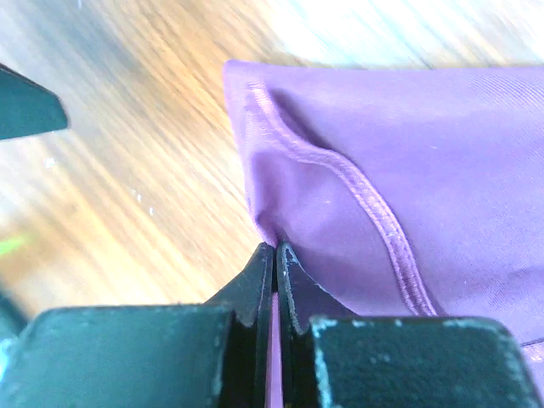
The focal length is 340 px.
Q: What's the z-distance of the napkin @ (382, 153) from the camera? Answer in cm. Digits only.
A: 11.7
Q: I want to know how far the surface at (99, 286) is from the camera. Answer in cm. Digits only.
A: 24.1
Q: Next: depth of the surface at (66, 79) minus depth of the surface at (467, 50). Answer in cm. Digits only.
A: 7.8
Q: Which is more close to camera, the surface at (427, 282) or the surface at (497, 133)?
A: surface at (497, 133)
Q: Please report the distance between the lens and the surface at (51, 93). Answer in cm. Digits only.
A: 12.2
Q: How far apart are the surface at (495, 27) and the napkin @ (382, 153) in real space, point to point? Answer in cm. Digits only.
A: 4.7
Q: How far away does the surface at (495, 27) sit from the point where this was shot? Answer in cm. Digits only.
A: 9.4
